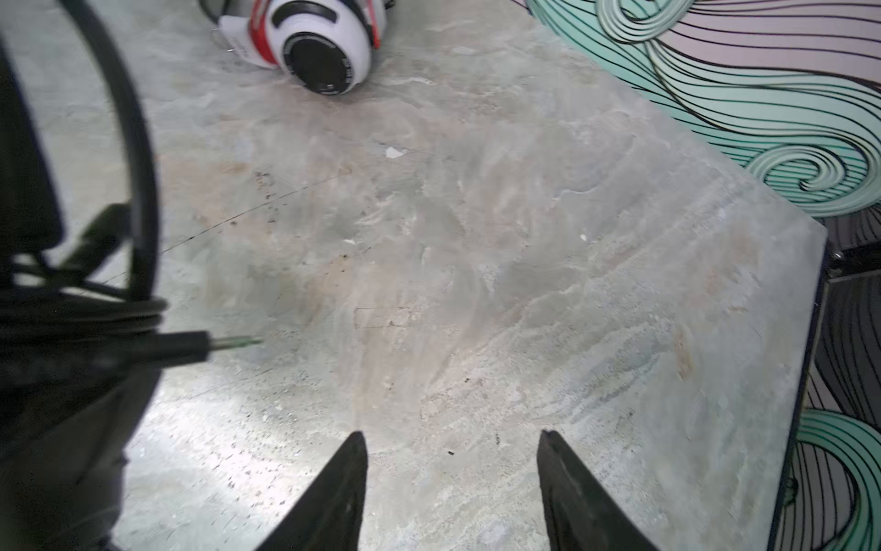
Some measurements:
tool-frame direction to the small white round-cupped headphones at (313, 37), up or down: up
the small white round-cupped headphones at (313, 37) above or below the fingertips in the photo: above
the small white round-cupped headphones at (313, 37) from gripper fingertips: 34.4 centimeters
